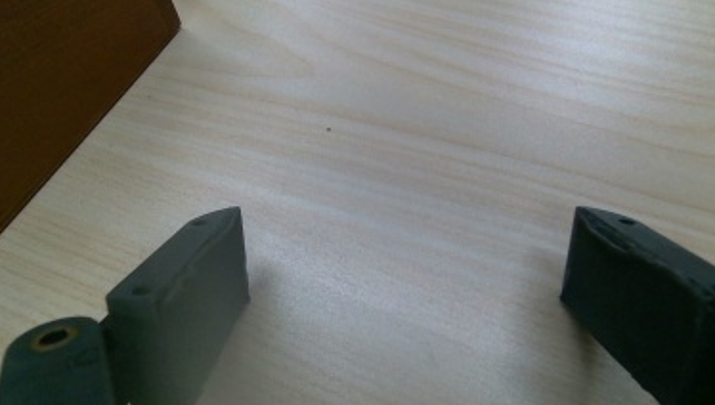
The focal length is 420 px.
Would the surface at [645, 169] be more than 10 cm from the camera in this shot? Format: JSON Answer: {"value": true}
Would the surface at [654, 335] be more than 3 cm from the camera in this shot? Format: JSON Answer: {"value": true}
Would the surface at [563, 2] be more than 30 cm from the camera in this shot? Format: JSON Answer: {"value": false}
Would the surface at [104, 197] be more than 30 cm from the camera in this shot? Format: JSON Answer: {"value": false}
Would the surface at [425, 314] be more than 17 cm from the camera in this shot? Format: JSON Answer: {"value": false}
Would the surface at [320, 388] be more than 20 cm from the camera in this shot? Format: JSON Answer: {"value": false}
